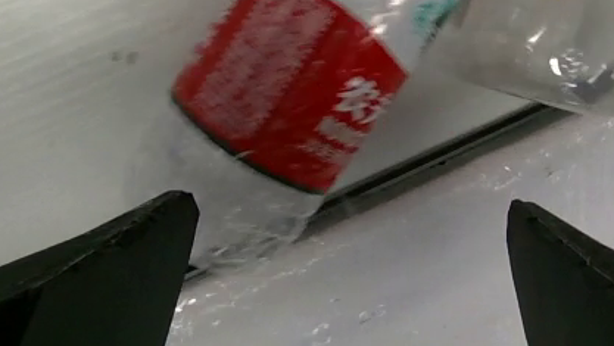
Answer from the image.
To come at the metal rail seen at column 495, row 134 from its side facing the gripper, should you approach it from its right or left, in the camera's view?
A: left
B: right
A
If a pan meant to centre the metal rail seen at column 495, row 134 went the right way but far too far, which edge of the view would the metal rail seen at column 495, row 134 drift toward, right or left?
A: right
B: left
B
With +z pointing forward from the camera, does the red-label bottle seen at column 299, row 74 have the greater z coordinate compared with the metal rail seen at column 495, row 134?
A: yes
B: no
B
